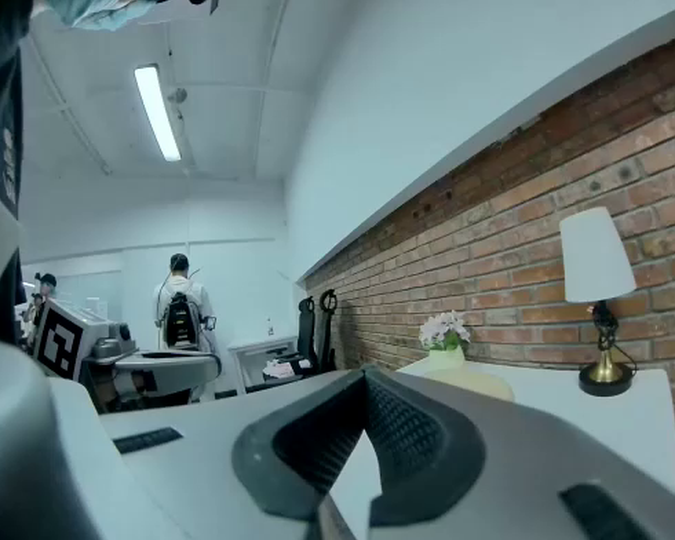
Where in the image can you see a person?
(178, 300)

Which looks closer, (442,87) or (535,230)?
(535,230)

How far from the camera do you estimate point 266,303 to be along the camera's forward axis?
2.775 m

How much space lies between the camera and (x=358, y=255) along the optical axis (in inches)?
55.24

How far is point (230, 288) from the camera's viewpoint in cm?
268.1

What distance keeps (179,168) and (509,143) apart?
3.831 meters

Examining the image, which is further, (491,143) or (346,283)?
(346,283)

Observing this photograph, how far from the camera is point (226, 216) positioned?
291.8 cm

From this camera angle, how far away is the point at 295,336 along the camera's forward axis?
2418 millimetres

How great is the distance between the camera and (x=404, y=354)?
101.8 cm

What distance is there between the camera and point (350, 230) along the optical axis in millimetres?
1178

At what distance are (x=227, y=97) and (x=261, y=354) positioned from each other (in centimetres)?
296.7

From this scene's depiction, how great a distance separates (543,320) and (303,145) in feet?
8.053

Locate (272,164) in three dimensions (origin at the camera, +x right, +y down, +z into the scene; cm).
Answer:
(-104.1, -162.4, 299.9)

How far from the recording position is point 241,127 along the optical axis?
7.249ft

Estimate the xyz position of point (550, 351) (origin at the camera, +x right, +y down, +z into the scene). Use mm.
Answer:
(587, 236, 383)

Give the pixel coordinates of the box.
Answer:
[474,390]

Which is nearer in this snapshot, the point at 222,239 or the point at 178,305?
the point at 178,305

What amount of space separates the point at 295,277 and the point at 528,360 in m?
2.591
